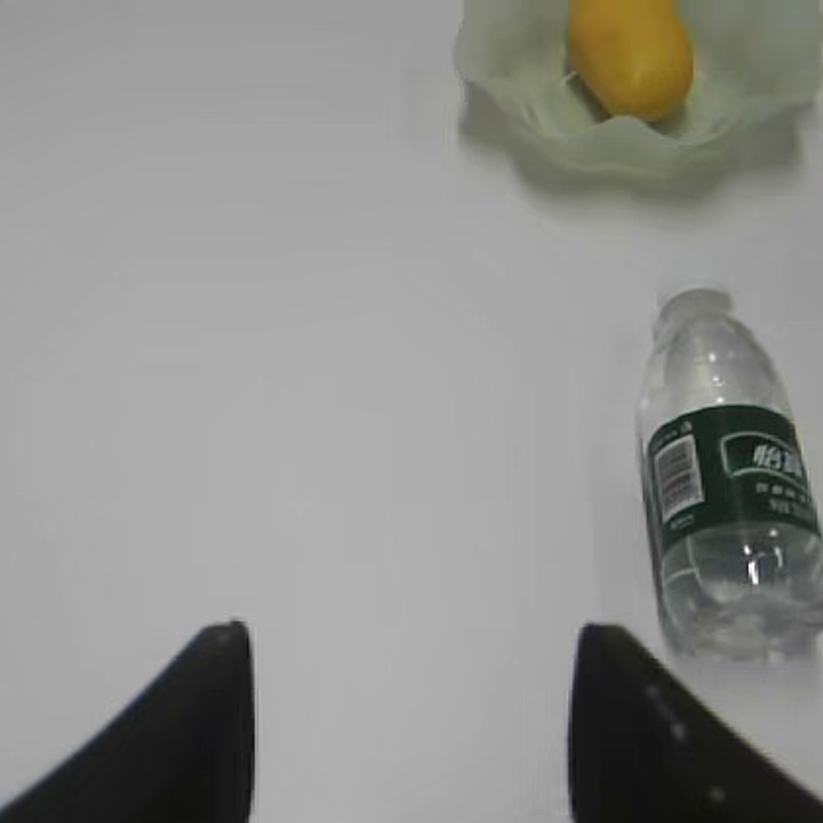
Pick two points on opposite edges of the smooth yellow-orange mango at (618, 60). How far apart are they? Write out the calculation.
Real size ≈ 7.0 cm
Endpoints: (571, 60), (692, 60)
Size in the image = 692 - 571 = 121 px
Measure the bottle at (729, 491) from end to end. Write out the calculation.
Real size ≈ 16.4 cm
Endpoints: (695, 288), (757, 657)
Size in the image = √((757 - 695)² + (657 - 288)²) = 374 px
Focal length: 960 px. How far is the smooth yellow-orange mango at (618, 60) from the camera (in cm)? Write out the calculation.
Distance = focal length × real size / size in the image = 960 × 7.0 / 121 = 55.5 cm
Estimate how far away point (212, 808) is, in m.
0.10
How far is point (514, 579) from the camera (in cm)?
39.8
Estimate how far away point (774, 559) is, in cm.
34.7
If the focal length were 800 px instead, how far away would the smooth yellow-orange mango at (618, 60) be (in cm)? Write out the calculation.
Distance = focal length × real size / size in the image = 800 × 7.0 / 121 = 46.3 cm
